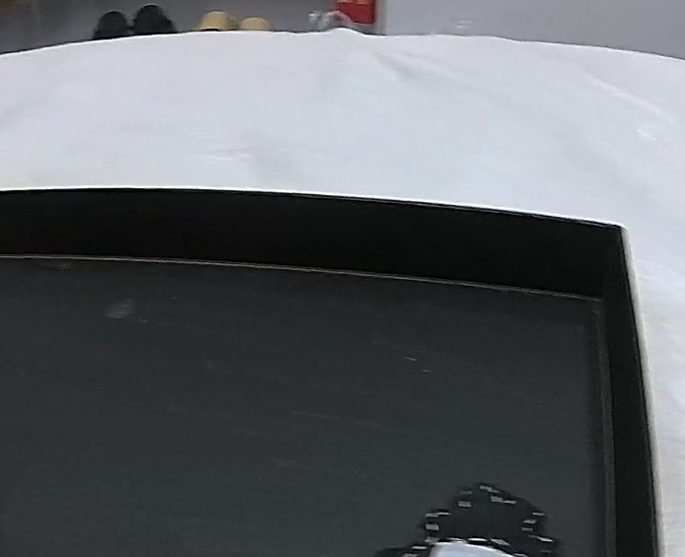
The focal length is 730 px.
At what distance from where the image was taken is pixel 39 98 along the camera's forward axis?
529mm

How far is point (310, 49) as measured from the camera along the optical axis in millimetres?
565

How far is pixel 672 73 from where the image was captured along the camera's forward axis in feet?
1.706

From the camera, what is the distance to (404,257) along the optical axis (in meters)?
0.290

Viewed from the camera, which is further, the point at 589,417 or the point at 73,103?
the point at 73,103

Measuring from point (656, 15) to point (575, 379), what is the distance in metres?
1.349

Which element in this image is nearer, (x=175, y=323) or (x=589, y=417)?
(x=589, y=417)

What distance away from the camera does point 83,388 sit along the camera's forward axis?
254 mm

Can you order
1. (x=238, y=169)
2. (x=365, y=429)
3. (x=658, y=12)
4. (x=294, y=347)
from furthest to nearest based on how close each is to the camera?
1. (x=658, y=12)
2. (x=238, y=169)
3. (x=294, y=347)
4. (x=365, y=429)

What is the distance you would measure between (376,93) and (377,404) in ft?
0.961

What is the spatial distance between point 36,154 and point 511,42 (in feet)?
1.213

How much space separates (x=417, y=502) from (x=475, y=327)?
8.2 centimetres

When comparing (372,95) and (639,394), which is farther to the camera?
(372,95)

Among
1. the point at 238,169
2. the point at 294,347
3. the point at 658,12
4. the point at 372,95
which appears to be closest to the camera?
the point at 294,347

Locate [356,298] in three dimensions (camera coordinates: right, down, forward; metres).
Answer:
(0.005, 0.008, 0.286)

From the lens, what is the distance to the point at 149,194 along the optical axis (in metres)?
0.299

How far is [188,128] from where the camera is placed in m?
0.450

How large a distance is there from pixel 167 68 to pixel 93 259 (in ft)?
0.916

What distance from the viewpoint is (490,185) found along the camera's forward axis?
1.204ft

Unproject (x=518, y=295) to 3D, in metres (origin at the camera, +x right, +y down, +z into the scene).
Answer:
(0.069, 0.006, 0.284)

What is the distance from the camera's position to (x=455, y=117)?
443 mm

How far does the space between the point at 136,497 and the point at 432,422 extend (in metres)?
0.098

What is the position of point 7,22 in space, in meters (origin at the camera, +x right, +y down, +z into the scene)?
(-1.265, -1.013, 2.465)
